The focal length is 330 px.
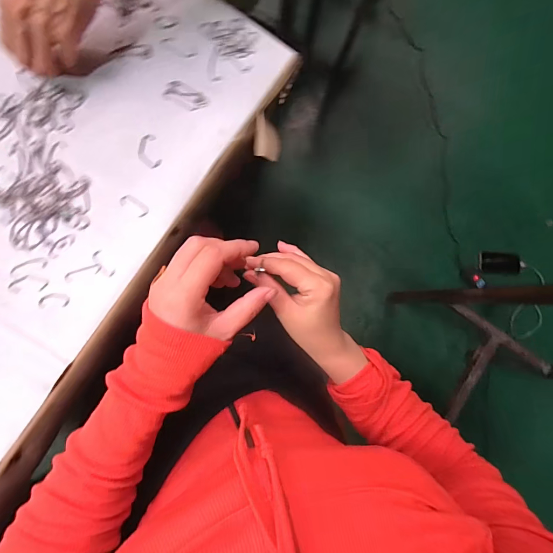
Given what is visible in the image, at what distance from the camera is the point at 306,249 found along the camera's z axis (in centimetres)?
120.5

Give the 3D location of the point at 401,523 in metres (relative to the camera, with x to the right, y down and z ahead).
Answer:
(0.073, 0.144, 0.195)

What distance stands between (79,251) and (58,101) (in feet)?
0.603

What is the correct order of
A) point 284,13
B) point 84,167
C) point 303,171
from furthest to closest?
1. point 303,171
2. point 284,13
3. point 84,167

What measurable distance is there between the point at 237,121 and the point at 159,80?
0.354 ft

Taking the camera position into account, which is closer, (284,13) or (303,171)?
(284,13)

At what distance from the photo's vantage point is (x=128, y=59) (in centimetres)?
41.4

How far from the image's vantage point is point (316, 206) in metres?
1.235

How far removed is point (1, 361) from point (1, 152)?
0.786 ft

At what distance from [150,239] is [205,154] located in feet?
0.407

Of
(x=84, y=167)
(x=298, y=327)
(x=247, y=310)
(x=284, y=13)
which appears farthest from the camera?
(x=284, y=13)

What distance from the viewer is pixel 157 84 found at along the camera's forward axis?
0.415m

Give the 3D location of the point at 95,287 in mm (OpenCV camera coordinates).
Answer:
(-210, 13, 388)

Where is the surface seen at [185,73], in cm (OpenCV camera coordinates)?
(-11.4, -25.5, 42.0)

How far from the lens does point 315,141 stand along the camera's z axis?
1197 mm

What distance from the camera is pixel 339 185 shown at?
1248 millimetres

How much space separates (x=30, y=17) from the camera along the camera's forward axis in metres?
0.335

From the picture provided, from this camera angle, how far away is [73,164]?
39.7 centimetres

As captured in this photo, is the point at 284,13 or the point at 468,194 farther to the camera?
the point at 468,194

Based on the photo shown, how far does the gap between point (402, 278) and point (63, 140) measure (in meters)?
1.115

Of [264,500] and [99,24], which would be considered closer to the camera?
[264,500]

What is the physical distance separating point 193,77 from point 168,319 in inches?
13.18

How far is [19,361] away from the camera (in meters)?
0.375
